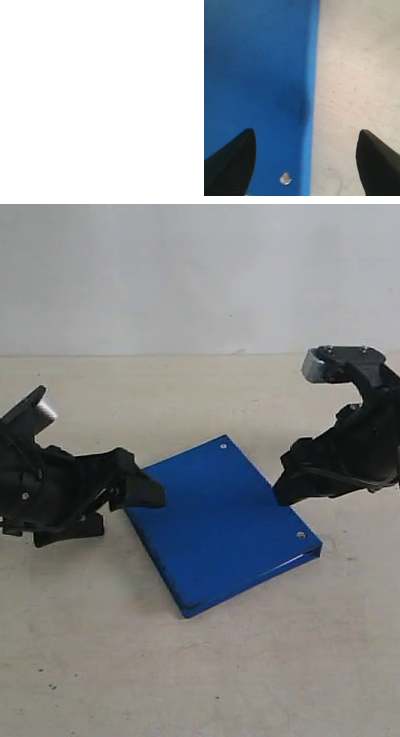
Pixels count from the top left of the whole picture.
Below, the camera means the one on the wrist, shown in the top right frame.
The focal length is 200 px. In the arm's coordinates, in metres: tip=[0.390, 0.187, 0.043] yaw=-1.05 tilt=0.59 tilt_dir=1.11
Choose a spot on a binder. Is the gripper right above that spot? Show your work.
Binder: pixel (243, 61)
Where the gripper would land: (324, 136)
Error right in the picture ≈ -0.079 m
Error up in the picture ≈ 0.067 m
Picture right, in the arm's axes = (cos(yaw), sin(yaw)) = (cos(-1.05), sin(-1.05)) = (0.498, -0.867)
Picture up, in the arm's axes = (-sin(yaw), cos(yaw)) = (0.867, 0.498)
Move = error right * picture right + error up * picture up = -0.079 * (0.498, -0.867) + 0.067 * (0.867, 0.498) = (0.019, 0.102) m
New position = tip + move = (0.390, 0.187) + (0.019, 0.102) = (0.409, 0.289) m
Length of the move = sqrt(0.019^2 + 0.102^2) = 0.104 m
Lined up (within 0.02 m)? 0.104 >= 0.02, so no
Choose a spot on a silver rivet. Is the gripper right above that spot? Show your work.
Silver rivet: pixel (285, 178)
Where the gripper would land: (324, 136)
Error right in the picture ≈ -0.029 m
Error up in the picture ≈ -0.033 m
Picture right, in the arm's axes = (cos(yaw), sin(yaw)) = (cos(-1.05), sin(-1.05)) = (0.498, -0.867)
Picture up, in the arm's axes = (-sin(yaw), cos(yaw)) = (0.867, 0.498)
Move = error right * picture right + error up * picture up = -0.029 * (0.498, -0.867) + (-0.033) * (0.867, 0.498) = (-0.043, 0.009) m
New position = tip + move = (0.390, 0.187) + (-0.043, 0.009) = (0.347, 0.196) m
Length of the move = sqrt((-0.043)^2 + 0.009^2) = 0.044 m
Lined up (within 0.02 m)? 0.044 >= 0.02, so no
